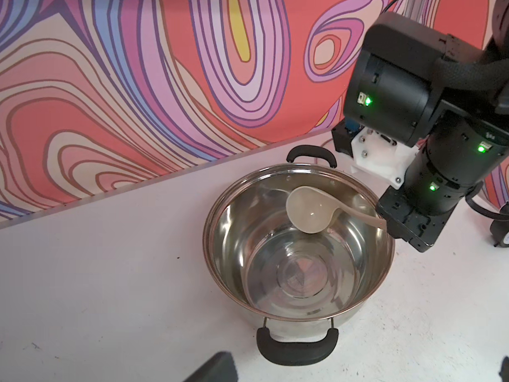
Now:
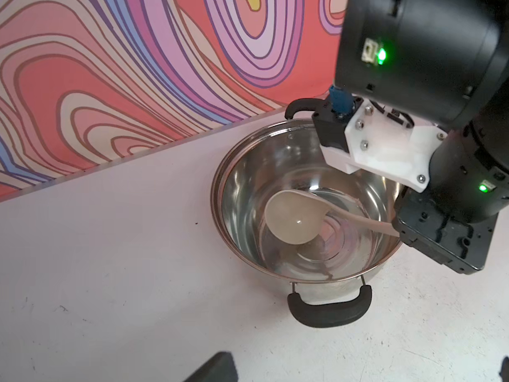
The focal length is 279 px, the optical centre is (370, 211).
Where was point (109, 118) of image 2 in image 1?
[97, 155]
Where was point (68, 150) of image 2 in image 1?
[51, 185]
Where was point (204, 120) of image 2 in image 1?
[190, 157]
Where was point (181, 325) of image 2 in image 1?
[158, 360]
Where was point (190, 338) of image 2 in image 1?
[166, 373]
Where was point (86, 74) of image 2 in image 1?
[79, 115]
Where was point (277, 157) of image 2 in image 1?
[267, 197]
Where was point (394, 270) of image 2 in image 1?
[370, 302]
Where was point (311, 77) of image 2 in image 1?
[294, 118]
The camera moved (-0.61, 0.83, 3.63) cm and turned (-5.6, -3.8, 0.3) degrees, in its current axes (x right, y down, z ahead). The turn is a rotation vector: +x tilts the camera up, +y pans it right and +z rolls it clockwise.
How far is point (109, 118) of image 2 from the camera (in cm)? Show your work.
Match in image 1: (97, 155)
Lens distortion: small, but non-square pixels can throw off triangulation
Depth ≈ 46.0 cm
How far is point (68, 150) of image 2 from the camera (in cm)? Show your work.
Match in image 1: (51, 185)
Lens distortion: small
With the camera's turn undone = (51, 185) rotated by (5.6, 3.8, -0.3) degrees = (87, 161)
Shift in x = 87 - 68 = 19 px
Pixels from centre = 87 - 370 = -283 px
Depth = (focal length · move right - pixels from centre · move ahead) / shift = (279 · (-0.61) - (-283) · 3.63) / 19 = (-170.19 - (-1027.29)) / 19 = 857.1 / 19 = 45.1 cm
